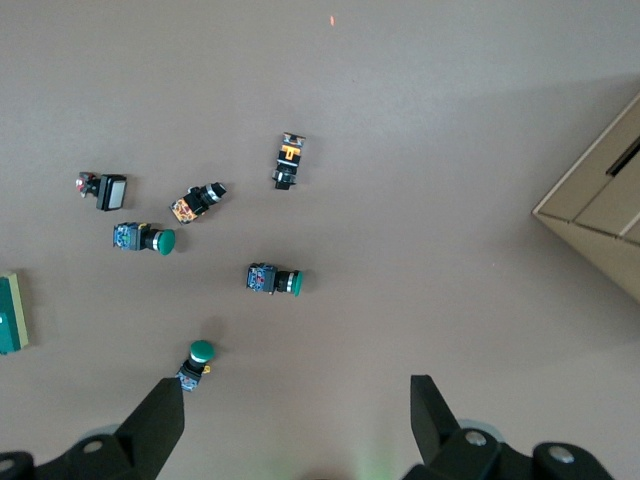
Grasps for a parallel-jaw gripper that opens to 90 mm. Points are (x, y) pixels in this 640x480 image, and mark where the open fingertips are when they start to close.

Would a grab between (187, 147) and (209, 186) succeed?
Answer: No

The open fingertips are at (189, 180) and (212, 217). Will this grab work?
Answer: Yes

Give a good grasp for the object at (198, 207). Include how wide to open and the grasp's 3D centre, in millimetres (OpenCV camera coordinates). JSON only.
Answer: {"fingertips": [[188, 182], [213, 214]], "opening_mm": 57, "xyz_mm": [-174, -62, 556]}

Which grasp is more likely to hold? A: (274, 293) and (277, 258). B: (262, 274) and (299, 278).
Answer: A

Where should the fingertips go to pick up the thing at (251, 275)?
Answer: [[247, 267], [304, 284]]

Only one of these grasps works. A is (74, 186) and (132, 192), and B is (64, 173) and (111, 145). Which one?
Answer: A

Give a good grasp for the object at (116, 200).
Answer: [[83, 201], [129, 175]]

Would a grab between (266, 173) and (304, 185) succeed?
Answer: Yes

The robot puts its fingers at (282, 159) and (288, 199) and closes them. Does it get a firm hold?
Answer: No

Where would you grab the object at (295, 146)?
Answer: [[272, 157], [306, 167]]

